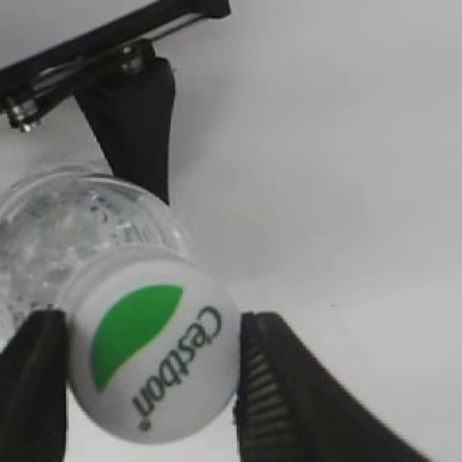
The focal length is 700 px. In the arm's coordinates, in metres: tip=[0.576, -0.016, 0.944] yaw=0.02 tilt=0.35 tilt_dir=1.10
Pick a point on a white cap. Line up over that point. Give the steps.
White cap: at (152, 363)
Spot straight below the gripper: (155, 367)
Gap right in the picture: about -0.003 m
Gap up in the picture: about 0.004 m
Picture right, in the arm's axes = (cos(yaw), sin(yaw)) = (cos(0.02), sin(0.02)) = (1.000, 0.020)
Picture up, in the arm's axes = (-sin(yaw), cos(yaw)) = (-0.020, 1.000)
Move = gap right * picture right + gap up * picture up = -0.003 * (1.000, 0.020) + 0.004 * (-0.020, 1.000) = (-0.003, 0.004) m
Target = tip + move = (0.576, -0.016) + (-0.003, 0.004) = (0.573, -0.012) m
Length of the move = sqrt((-0.003)^2 + 0.004^2) = 0.005 m
Lined up already (within 0.02 m)? 0.005 < 0.02, so yes
